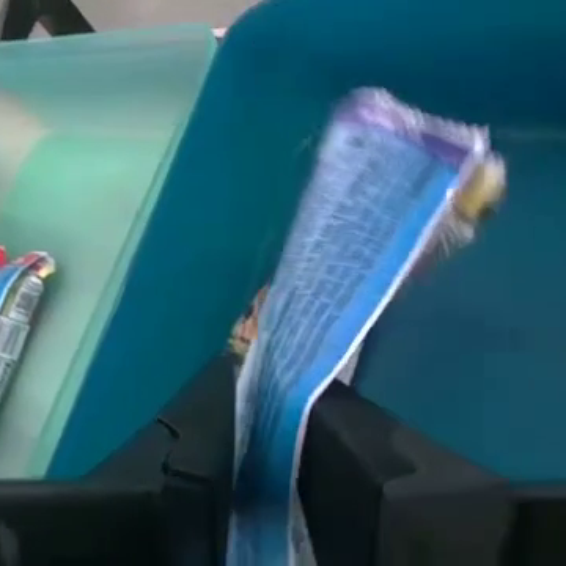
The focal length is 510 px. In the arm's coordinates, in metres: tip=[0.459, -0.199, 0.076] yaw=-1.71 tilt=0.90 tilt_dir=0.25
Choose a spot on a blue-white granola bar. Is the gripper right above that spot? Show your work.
Blue-white granola bar: at (357, 268)
Where the gripper would land: (347, 433)
Offset right in the image ≈ 0.027 m
Offset up in the image ≈ 0.008 m
Image right, in the arm's axes = (cos(yaw), sin(yaw)) = (cos(-1.71), sin(-1.71)) = (-0.139, -0.990)
Image up, in the arm's axes = (-sin(yaw), cos(yaw)) = (0.990, -0.139)
Move = offset right × image right + offset up × image up = 0.027 × (-0.139, -0.990) + 0.008 × (0.990, -0.139) = (0.004, -0.028) m
Goal = tip + move = (0.459, -0.199) + (0.004, -0.028) = (0.463, -0.227) m
Distance to move = √(0.004² + (-0.028)²) = 0.028 m
Lined up (within 0.02 m)? 0.028 ≥ 0.02, so no
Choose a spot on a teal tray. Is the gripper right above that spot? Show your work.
Teal tray: at (90, 205)
Where the gripper would land: (347, 433)
Offset right in the image ≈ -0.127 m
Offset up in the image ≈ 0.134 m
Image right, in the arm's axes = (cos(yaw), sin(yaw)) = (cos(-1.71), sin(-1.71)) = (-0.139, -0.990)
Image up, in the arm's axes = (-sin(yaw), cos(yaw)) = (0.990, -0.139)
Move = offset right × image right + offset up × image up = -0.127 × (-0.139, -0.990) + 0.134 × (0.990, -0.139) = (0.150, 0.107) m
Goal = tip + move = (0.459, -0.199) + (0.150, 0.107) = (0.609, -0.092) m
Distance to move = √(0.150² + 0.107²) = 0.184 m
Lined up (within 0.02 m)? 0.184 ≥ 0.02, so no
